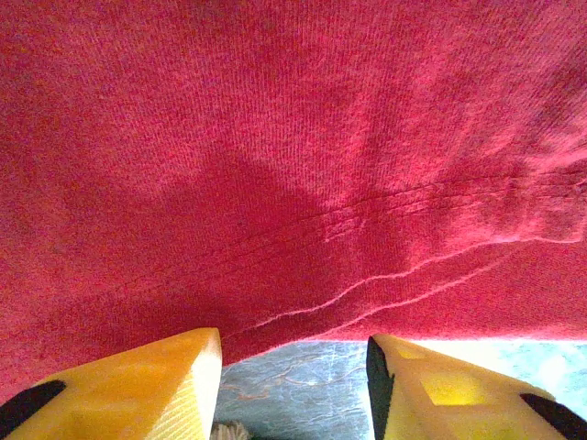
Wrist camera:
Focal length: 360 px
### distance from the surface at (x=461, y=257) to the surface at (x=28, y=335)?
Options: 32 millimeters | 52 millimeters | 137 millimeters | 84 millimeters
137 millimeters

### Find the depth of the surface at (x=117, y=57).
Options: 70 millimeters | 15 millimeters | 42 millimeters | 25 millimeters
70 millimeters

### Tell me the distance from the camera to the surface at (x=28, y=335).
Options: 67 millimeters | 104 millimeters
104 millimeters

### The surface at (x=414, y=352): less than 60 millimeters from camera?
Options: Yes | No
No

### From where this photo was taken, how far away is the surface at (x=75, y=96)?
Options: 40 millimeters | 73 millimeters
73 millimeters

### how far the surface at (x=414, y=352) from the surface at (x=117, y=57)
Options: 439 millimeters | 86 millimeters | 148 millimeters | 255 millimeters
86 millimeters

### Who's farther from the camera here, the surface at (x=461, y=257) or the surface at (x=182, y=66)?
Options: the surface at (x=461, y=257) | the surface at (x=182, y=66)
the surface at (x=461, y=257)

